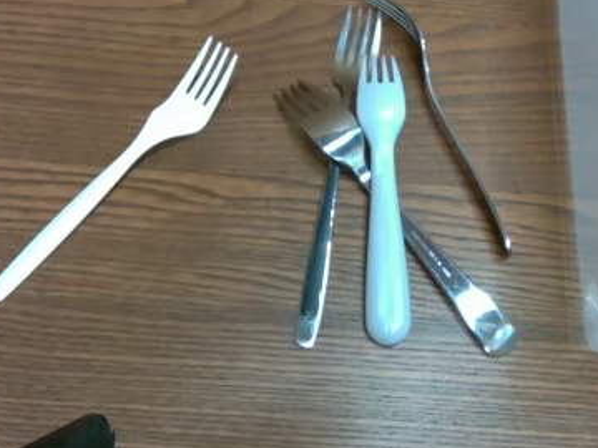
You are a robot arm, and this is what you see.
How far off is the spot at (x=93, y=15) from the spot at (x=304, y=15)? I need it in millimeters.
Approximately 123 millimeters
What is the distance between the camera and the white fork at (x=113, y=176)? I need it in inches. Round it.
Approximately 12 inches
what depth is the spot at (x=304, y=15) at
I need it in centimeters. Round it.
Approximately 34 centimeters
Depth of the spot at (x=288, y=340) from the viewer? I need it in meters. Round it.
Approximately 0.26 meters
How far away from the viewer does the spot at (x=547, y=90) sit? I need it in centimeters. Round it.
Approximately 31 centimeters
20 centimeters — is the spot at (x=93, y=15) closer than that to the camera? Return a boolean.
False
